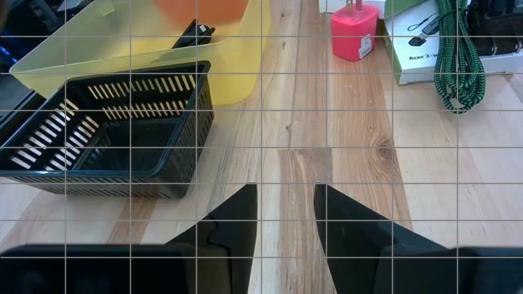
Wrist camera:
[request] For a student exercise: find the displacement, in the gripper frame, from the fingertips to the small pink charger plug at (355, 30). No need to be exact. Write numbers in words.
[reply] seven centimetres to the right, then seven centimetres up, then sixteen centimetres forward
